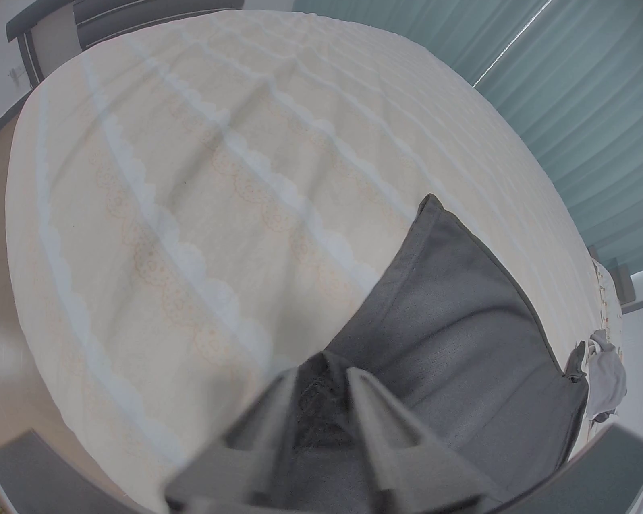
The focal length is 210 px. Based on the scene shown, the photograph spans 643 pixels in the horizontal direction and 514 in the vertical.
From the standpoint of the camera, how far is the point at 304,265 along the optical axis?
0.127 meters

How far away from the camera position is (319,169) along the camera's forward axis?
15.7 cm

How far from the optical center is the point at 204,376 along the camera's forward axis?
0.089 m

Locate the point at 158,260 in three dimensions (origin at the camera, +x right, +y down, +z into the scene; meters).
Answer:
(-0.093, 0.001, 0.101)

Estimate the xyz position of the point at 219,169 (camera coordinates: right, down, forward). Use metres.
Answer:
(-0.071, -0.061, 0.131)

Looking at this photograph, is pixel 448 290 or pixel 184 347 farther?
pixel 448 290

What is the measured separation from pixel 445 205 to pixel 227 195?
0.200 m

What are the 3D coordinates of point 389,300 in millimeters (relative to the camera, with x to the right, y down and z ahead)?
(44, 28, 130)

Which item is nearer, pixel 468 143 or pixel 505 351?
pixel 505 351

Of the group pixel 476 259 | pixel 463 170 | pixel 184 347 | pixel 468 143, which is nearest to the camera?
pixel 184 347

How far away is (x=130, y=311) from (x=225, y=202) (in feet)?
0.281

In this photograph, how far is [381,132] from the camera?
0.205 m

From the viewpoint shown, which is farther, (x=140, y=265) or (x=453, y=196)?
(x=453, y=196)

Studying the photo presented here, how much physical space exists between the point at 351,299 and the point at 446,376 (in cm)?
9.3

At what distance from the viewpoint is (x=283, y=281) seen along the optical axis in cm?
11.9

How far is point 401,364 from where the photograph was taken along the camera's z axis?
117 millimetres

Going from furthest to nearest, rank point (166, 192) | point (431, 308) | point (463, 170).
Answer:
point (463, 170)
point (431, 308)
point (166, 192)

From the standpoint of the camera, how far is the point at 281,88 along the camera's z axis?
18.6 cm

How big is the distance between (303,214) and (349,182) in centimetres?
5.2

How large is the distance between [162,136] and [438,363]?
0.870ft

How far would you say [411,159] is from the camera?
8.02 inches

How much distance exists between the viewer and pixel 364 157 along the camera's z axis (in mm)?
179

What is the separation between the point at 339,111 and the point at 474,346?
258 mm
